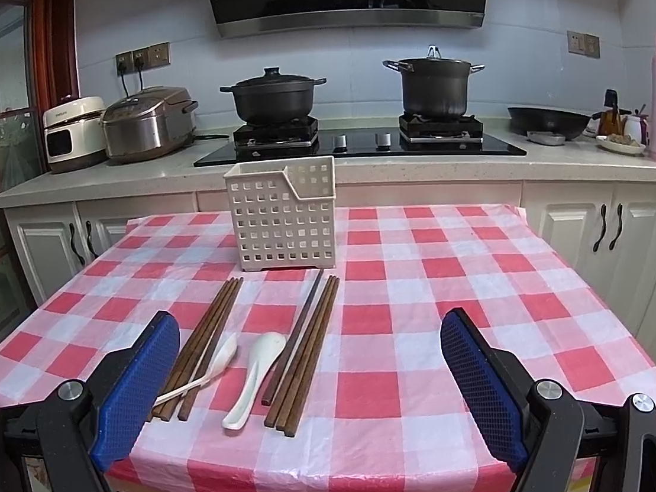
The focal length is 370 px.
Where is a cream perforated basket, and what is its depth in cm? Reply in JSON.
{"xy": [280, 200], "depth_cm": 48.7}
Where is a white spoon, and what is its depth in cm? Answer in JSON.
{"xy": [267, 347], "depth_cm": 35.1}
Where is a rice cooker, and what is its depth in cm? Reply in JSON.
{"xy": [73, 123], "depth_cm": 99.5}
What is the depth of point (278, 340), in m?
0.365
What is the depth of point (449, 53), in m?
1.146
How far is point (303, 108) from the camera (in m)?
0.964
